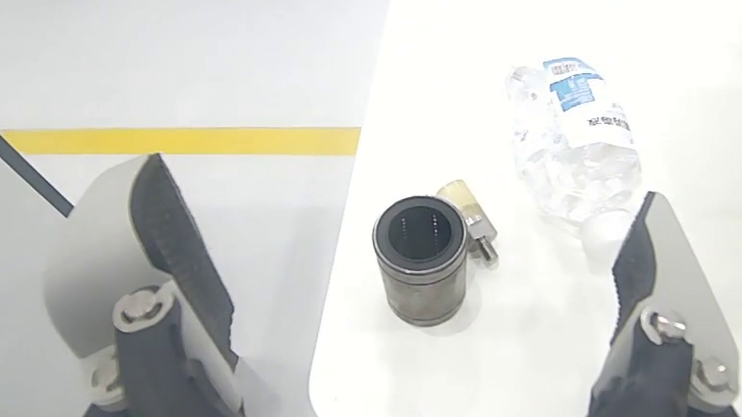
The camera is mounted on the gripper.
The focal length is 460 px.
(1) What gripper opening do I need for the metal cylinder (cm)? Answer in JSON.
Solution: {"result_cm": 4.7}
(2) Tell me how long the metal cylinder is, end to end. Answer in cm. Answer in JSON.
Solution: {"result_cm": 7.9}
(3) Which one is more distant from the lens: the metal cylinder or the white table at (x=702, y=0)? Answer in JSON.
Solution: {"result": "white table"}
